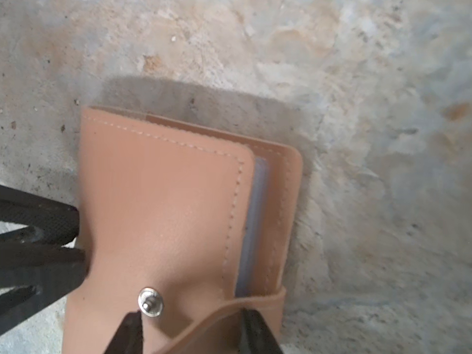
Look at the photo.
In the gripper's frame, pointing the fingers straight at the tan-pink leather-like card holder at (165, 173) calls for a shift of 1.0 centimetres left and 2.8 centimetres up.
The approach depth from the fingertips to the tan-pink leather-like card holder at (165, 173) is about 3.2 centimetres.
